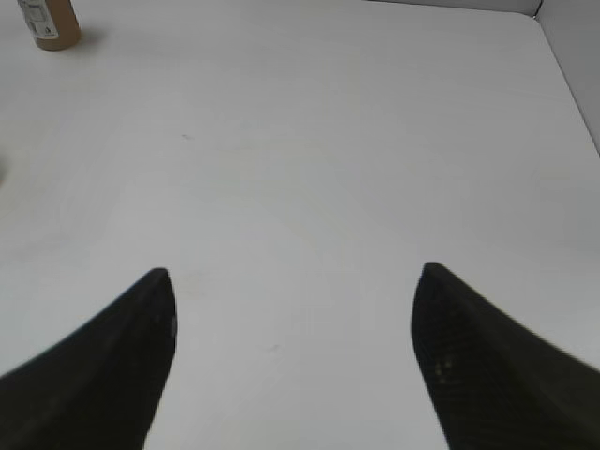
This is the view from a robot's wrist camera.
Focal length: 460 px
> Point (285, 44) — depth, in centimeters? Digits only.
54.6
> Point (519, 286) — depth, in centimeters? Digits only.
36.2
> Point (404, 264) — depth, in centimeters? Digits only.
36.9
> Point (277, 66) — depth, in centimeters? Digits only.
52.1
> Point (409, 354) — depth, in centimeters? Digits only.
32.5
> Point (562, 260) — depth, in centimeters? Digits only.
37.8
